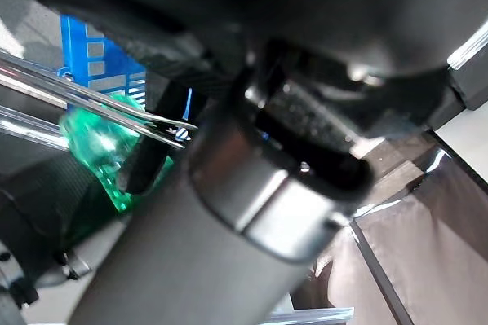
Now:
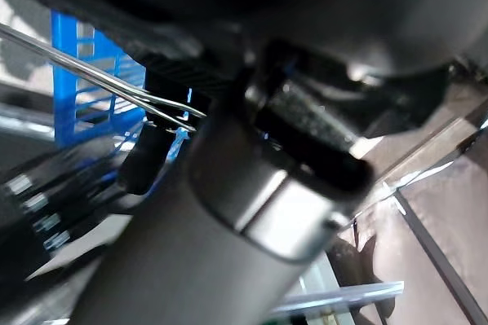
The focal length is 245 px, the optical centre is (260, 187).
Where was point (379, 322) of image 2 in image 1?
out of view
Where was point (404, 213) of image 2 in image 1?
[358, 242]
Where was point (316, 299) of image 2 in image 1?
[270, 320]
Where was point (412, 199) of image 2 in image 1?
[366, 229]
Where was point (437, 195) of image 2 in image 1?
[388, 227]
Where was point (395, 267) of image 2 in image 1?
[347, 293]
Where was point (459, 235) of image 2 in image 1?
[405, 266]
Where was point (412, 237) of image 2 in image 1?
[364, 265]
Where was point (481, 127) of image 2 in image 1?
[427, 171]
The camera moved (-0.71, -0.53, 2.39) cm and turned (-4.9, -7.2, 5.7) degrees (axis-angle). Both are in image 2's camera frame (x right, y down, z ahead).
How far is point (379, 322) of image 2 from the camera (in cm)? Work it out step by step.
In image 1: out of view, so can't triangulate
Depth by eye ≈ 107.5 cm
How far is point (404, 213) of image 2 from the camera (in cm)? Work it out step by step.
In image 1: (358, 242)
Lens distortion: small
With the camera's turn undone = (358, 242) rotated by (4.9, 7.2, -5.7) degrees = (398, 211)
Disparity in x = 398 - 404 = -6 px, too small to triangulate
Depth by eye ≈ 103.7 cm
